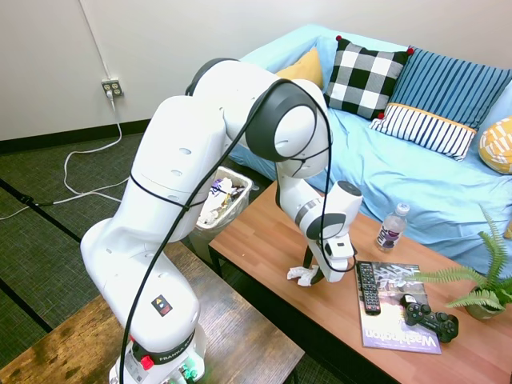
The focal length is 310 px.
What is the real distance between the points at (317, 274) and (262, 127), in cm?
64.1
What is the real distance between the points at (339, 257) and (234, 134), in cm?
50.2
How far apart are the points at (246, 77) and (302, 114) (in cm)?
9.4
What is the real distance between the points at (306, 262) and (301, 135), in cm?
65.6
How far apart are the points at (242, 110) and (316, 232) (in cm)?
41.4
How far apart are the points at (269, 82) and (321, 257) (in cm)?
59.7
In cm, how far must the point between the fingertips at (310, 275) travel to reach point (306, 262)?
4.3
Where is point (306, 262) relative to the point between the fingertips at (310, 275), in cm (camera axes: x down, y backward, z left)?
-4.2, -0.2, 1.2
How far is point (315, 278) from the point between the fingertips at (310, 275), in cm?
5.4
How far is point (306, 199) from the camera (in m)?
0.748
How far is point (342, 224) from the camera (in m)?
0.740
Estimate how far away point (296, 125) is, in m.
0.375
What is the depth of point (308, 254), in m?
0.956
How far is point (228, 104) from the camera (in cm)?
40.9
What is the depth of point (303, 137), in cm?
38.9
